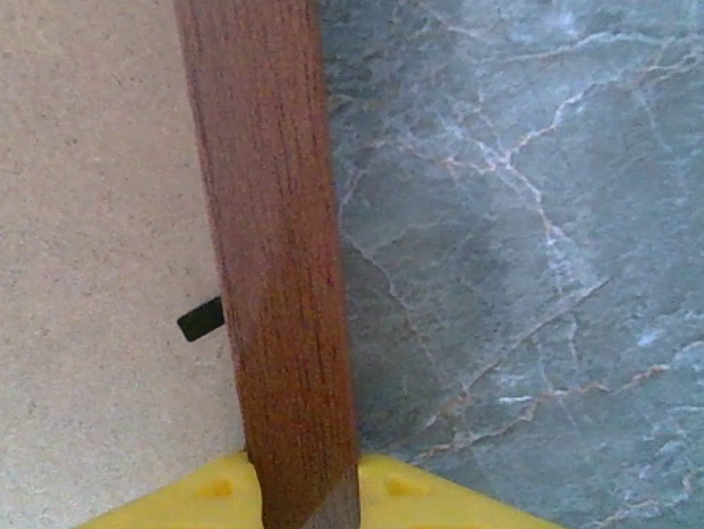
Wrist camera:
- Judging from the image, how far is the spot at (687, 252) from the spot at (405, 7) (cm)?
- About 5.4 centimeters, straight-line.
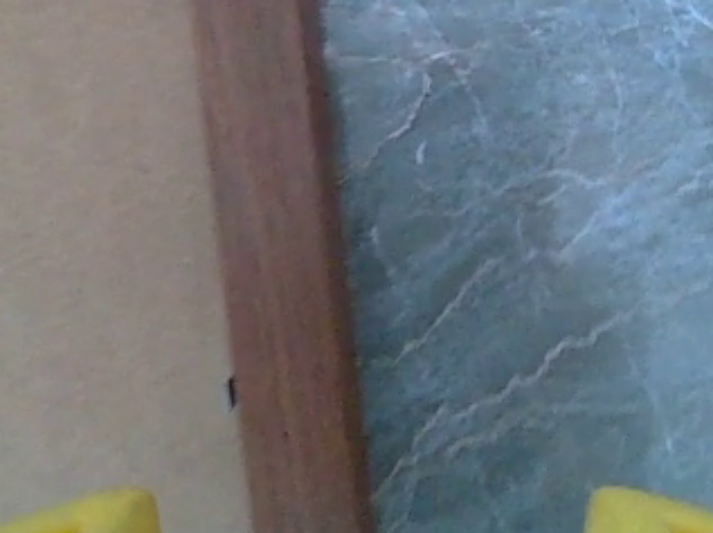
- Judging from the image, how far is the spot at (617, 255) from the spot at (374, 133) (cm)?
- About 4.0 centimeters, straight-line.
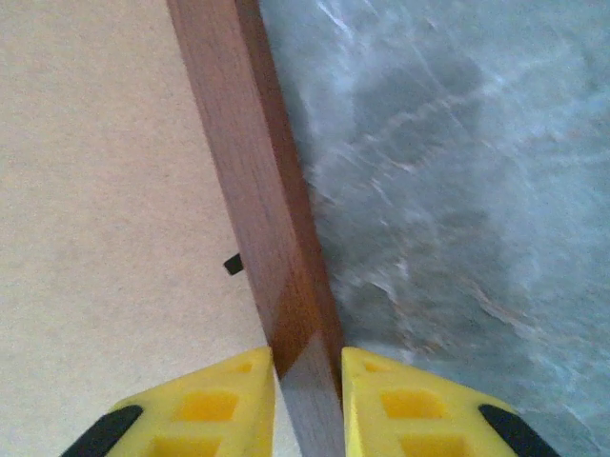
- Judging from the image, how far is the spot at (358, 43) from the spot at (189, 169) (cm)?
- About 5.5 centimeters, straight-line.
